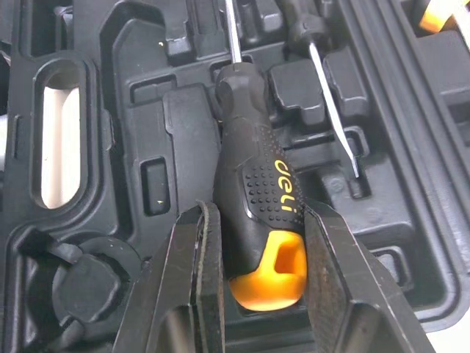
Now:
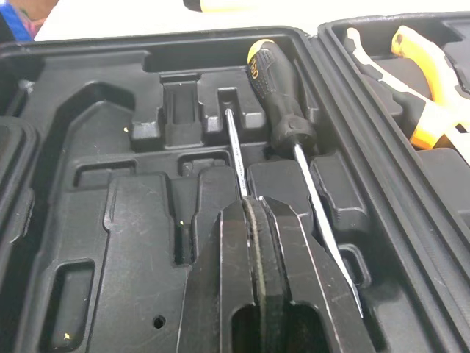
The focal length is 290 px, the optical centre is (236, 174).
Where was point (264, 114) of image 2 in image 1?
[280, 14]
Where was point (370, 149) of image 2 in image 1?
[376, 42]
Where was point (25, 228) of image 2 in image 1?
[113, 139]
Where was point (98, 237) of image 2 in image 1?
[162, 140]
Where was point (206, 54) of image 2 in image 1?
out of view
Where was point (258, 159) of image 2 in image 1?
[278, 59]
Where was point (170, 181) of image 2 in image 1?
[207, 89]
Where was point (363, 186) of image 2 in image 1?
[366, 77]
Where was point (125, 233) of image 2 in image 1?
[183, 135]
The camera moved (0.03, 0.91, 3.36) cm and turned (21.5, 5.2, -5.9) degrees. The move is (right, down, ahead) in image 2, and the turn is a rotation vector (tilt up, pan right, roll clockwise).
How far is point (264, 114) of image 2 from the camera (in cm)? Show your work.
In image 1: (280, 14)
Lens distortion: small
With the camera's turn undone = (280, 14) rotated by (-21.5, -5.2, 5.9) degrees = (259, 140)
Shift in y = 140 - 114 = 26 px
Pixels from centre = 140 - 174 = -34 px
Depth = (focal length * move down - pixels from centre * move ahead) / shift = (290 * 0.91 - (-34) * 3.36) / 26 = (263.9 - (-114.24)) / 26 = 378.14 / 26 = 14.5 cm
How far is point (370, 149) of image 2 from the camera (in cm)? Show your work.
In image 1: (376, 42)
Lens distortion: small
With the camera's turn undone = (376, 42) rotated by (-21.5, -5.2, 5.9) degrees = (341, 173)
Shift in x = 341 - 370 = -29 px
Pixels from centre = 341 - 236 = 105 px
Depth = (focal length * move right - pixels from centre * move ahead) / shift = (290 * 0.03 - 105 * 3.36) / (-29) = (8.7 - 352.8) / (-29) = -344.1 / (-29) = 11.9 cm
